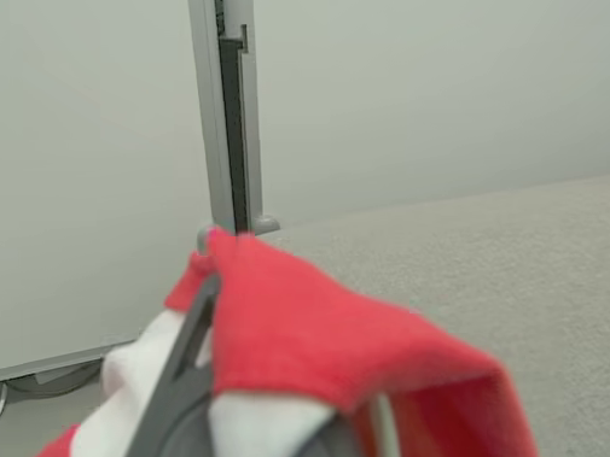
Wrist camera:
[request] From where this photo was taken, how far away is the spot at 390,53? (Unit: centimetres)
[reply] Looks like 79.6cm.
[request] I'd like to know which is nearer the camera: the spot at 544,302 or the spot at 131,189.
[reply] I'd say the spot at 544,302.
[request] The spot at 6,315 vs the spot at 565,240: is the first one nearer the camera? (Y/N)
[reply] N.
[request] Would you say the spot at 420,245 is behind the spot at 452,133, depth-wise, from the camera's view? (Y/N)
[reply] N.
